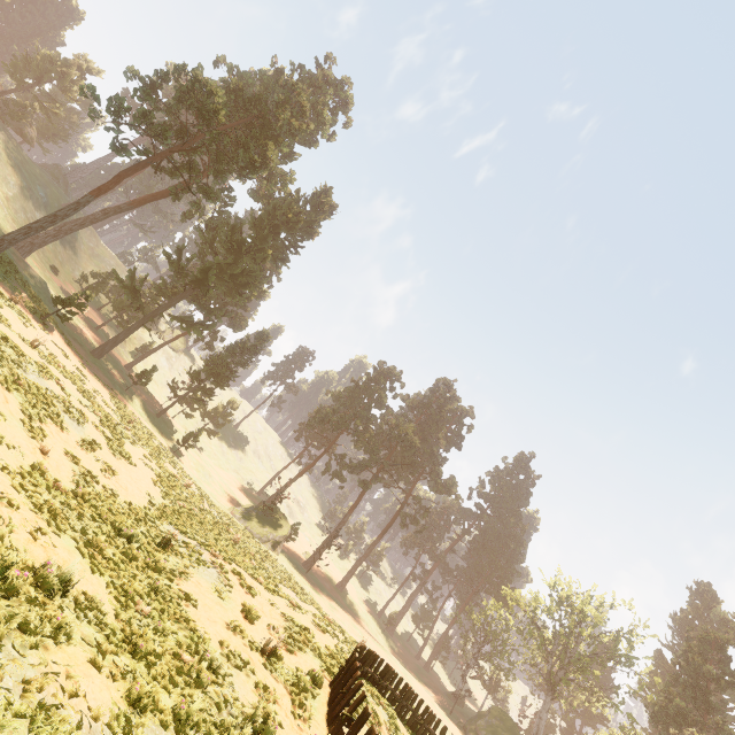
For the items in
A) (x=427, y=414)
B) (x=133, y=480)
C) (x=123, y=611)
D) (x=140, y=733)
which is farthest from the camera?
(x=427, y=414)

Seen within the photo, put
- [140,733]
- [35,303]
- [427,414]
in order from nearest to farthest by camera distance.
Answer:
[140,733] < [35,303] < [427,414]

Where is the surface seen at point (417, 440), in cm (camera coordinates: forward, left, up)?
(5306, -721, -1053)

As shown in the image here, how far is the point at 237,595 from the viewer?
13.3 metres

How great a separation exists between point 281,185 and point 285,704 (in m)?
47.0

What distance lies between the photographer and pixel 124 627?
740 centimetres

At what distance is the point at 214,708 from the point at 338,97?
57.7 meters

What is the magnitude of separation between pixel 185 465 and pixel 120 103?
3161 centimetres

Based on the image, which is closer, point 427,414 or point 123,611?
point 123,611

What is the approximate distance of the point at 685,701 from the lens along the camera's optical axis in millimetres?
40344

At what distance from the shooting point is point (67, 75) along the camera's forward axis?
5441 cm

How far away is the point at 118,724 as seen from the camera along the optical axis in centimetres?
518

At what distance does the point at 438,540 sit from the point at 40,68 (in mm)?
98914

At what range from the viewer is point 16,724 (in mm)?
3971

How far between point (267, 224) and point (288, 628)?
127 ft

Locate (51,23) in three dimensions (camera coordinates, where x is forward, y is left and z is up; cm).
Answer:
(7506, 6462, 7025)

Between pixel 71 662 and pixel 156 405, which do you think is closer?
pixel 71 662

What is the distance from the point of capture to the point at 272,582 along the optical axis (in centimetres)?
2044

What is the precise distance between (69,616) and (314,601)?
104 ft

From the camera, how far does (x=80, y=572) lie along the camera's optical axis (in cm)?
799

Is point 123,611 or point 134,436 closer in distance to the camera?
point 123,611

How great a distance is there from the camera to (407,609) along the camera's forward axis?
6397 centimetres

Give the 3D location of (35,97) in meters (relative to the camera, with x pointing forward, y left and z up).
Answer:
(53.03, 47.98, 39.03)
